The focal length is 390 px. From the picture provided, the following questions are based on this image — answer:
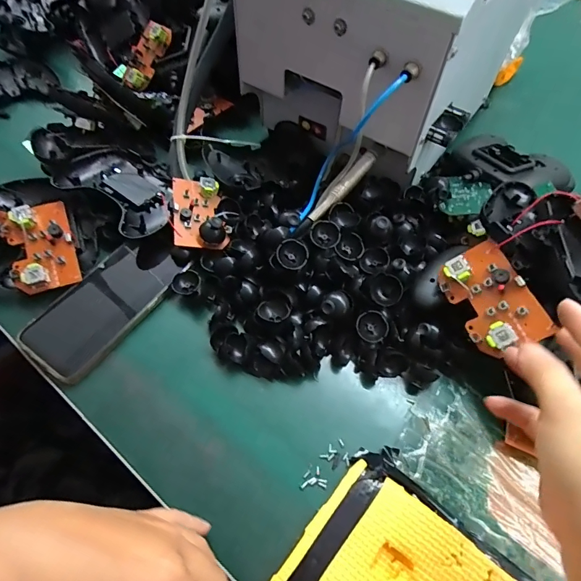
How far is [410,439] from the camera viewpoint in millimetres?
328

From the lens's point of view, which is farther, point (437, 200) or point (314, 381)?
point (437, 200)

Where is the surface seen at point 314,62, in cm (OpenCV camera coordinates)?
(2.3, -21.5, 37.2)

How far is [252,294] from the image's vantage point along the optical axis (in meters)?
0.373

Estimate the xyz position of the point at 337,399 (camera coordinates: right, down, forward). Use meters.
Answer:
(0.042, 0.096, 0.347)

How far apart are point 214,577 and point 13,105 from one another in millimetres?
642

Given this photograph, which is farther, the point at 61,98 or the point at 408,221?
the point at 61,98

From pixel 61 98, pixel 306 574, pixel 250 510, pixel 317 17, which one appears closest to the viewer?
pixel 306 574

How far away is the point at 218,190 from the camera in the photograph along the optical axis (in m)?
0.436

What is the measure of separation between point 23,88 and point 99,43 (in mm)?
133

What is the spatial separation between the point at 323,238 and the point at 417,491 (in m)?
0.226

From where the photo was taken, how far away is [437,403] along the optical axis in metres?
0.345

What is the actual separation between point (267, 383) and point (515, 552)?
8.82 inches

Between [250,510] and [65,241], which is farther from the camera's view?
[65,241]

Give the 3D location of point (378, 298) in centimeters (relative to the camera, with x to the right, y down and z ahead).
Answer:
(8.0, 0.7, 35.6)

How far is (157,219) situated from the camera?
1.390ft

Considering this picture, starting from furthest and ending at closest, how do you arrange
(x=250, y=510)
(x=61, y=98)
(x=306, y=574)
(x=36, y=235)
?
1. (x=61, y=98)
2. (x=36, y=235)
3. (x=250, y=510)
4. (x=306, y=574)

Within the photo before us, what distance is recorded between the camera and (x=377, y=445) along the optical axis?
32.4 centimetres

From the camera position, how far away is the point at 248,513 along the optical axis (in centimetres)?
29.5

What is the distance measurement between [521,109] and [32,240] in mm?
665

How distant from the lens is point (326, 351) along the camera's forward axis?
362 mm

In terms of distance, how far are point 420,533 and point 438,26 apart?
365mm

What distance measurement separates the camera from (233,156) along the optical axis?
1.534 feet
